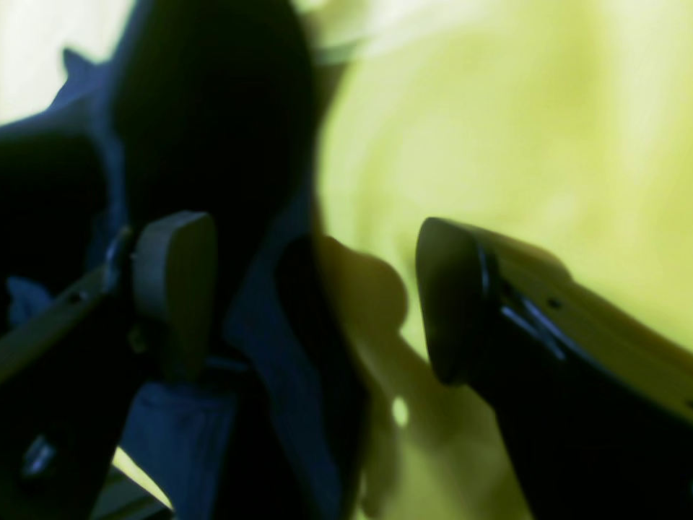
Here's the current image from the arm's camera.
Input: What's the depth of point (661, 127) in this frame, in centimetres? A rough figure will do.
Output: Approximately 9 cm.
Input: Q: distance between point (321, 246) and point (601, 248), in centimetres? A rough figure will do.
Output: Approximately 7 cm.
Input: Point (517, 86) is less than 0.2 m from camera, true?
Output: Yes.
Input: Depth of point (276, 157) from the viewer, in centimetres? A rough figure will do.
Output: Approximately 13 cm.
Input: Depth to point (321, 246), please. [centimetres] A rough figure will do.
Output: Approximately 12 cm.
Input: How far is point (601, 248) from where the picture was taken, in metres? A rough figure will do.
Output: Approximately 0.09 m.
